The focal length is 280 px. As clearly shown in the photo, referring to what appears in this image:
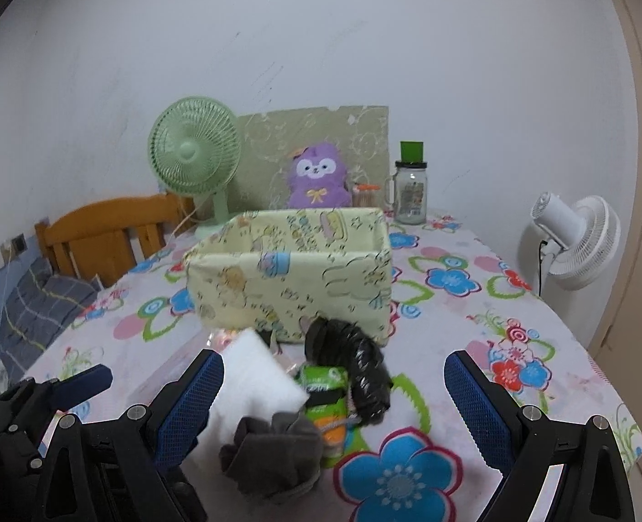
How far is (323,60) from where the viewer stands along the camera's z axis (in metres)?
0.584

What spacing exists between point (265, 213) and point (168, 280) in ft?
0.697

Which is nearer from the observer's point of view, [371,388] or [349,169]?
[371,388]

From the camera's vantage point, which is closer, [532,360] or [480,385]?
[480,385]

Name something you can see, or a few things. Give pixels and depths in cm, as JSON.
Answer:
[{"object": "yellow fabric box", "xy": [289, 281], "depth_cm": 23.5}, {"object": "grey sock", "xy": [273, 454], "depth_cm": 11.3}]

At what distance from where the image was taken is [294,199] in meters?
0.620

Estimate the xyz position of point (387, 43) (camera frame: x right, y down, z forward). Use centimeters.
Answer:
(16.2, -56.2, 54.8)

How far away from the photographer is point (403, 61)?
1.853 feet

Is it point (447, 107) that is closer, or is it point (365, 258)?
point (365, 258)

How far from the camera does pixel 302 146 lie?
0.684 m

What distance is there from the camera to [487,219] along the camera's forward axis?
0.708 meters

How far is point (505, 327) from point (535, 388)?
3.63 inches

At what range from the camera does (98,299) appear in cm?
37.7

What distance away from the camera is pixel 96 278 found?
0.834 m

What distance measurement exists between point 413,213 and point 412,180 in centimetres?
7.2

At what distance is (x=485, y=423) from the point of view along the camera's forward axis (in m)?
0.067

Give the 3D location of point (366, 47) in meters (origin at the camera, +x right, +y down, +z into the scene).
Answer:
(0.107, -0.548, 0.558)
